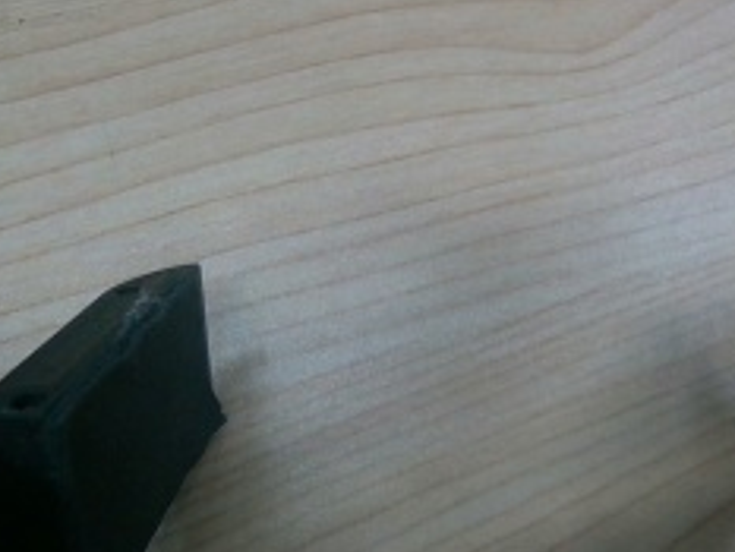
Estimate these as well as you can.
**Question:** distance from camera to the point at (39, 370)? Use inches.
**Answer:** 2.7 in

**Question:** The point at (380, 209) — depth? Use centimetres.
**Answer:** 11.8 cm

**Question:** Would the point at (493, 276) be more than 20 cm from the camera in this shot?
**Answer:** No

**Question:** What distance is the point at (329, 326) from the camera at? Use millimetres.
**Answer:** 109 mm

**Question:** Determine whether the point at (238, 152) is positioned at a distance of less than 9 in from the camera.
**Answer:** Yes

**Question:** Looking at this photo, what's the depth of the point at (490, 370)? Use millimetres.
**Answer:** 103 mm

